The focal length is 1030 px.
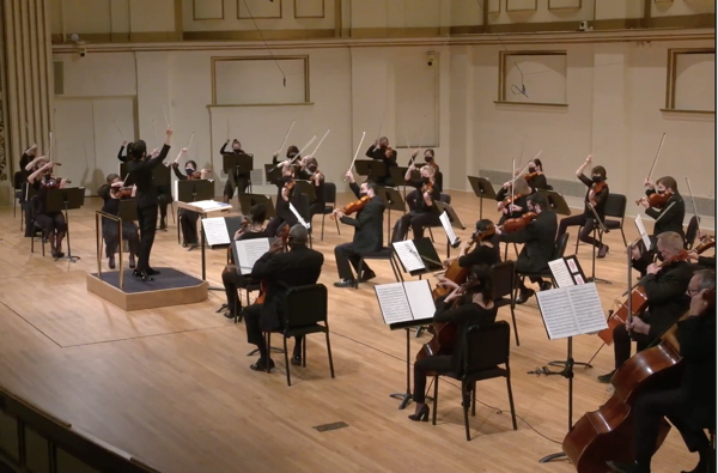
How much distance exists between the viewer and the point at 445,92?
63.9 ft

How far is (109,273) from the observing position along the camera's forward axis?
37.7 ft

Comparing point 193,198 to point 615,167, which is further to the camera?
point 615,167

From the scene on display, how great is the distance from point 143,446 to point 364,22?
13252mm

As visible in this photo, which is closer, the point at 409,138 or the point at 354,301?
the point at 354,301

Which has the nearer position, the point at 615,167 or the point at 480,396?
the point at 480,396

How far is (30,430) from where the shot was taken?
14.7ft

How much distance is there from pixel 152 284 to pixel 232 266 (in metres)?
1.62

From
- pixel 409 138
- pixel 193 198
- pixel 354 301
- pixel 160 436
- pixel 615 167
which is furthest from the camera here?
pixel 409 138

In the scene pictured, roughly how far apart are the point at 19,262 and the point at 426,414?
23.8ft

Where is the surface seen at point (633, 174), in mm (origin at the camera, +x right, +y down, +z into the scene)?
(4314, -977, 16172)

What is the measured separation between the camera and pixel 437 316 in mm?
6961

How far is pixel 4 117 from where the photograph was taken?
1722 cm

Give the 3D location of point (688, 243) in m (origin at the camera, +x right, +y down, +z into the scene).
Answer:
(3.49, 0.08, 10.91)

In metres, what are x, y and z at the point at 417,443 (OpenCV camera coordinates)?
(0.39, 1.39, 6.91)

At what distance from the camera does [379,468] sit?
21.4 ft

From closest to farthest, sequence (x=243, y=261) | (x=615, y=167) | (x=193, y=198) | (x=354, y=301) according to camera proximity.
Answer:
1. (x=243, y=261)
2. (x=354, y=301)
3. (x=193, y=198)
4. (x=615, y=167)

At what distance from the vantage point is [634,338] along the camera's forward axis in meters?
7.36

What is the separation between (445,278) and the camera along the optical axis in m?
8.04

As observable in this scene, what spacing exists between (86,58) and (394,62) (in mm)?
5529

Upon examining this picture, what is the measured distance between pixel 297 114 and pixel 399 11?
267cm

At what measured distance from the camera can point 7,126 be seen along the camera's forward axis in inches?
679

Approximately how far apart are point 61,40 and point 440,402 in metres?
12.7
